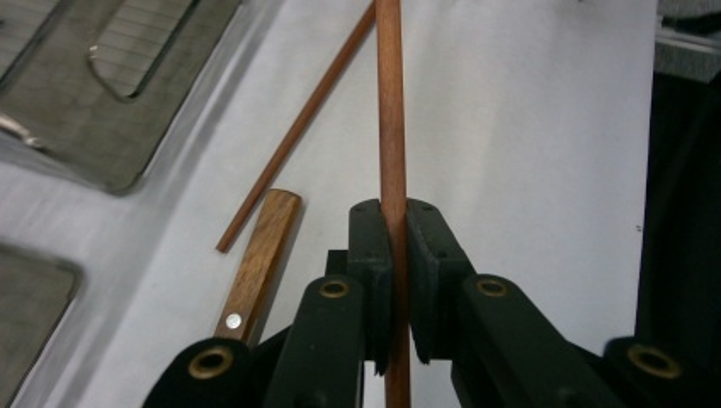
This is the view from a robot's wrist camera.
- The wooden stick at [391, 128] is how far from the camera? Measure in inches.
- Around 3.7 inches.
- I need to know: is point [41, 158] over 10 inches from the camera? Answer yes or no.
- No
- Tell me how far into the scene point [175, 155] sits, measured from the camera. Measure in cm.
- Roughly 18.9 centimetres.
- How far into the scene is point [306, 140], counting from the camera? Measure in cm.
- Close to 19.2 centimetres.
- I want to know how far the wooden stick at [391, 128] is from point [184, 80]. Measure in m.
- The distance is about 0.149 metres.
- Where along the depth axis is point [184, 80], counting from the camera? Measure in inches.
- 7.6 inches or so.
